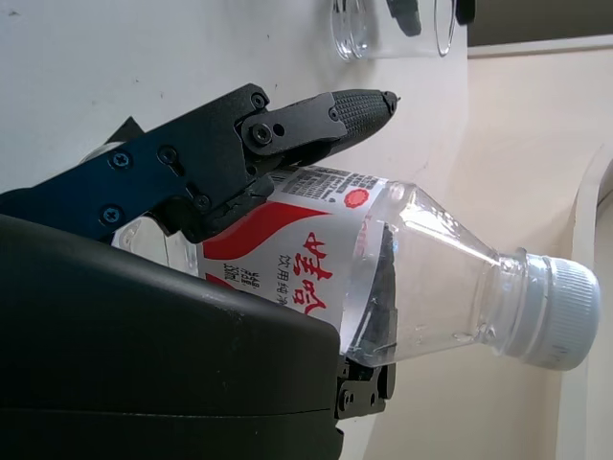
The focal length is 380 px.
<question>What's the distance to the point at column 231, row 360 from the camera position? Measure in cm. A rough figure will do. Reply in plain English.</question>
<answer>From the lens, the point at column 231, row 360 is about 6 cm away.</answer>
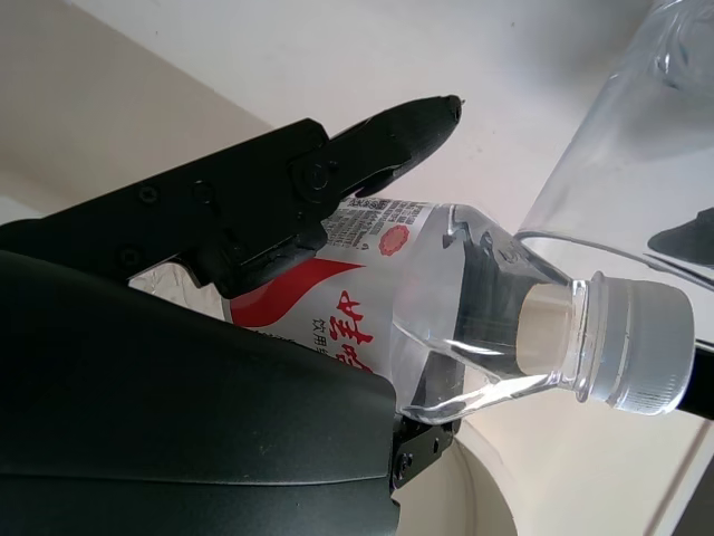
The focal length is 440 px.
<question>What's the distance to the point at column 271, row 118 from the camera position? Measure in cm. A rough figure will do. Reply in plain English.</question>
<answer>From the lens, the point at column 271, row 118 is about 37 cm away.</answer>
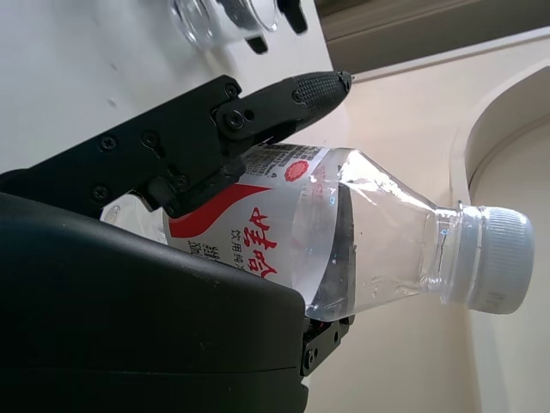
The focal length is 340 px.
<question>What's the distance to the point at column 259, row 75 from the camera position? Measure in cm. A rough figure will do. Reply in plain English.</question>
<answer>From the lens, the point at column 259, row 75 is about 51 cm away.</answer>
